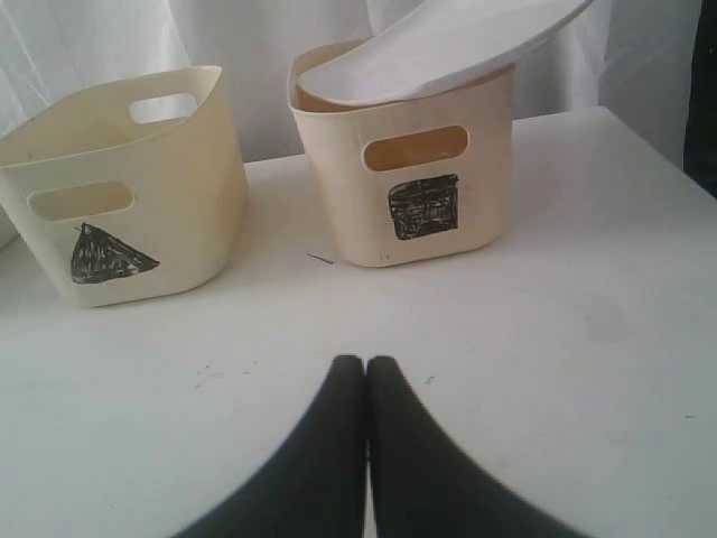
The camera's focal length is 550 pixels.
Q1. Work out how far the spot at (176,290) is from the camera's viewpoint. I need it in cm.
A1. 49.1cm.

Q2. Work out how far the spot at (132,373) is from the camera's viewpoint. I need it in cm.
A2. 41.6cm.

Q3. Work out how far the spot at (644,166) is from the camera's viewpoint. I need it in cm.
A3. 56.8cm.

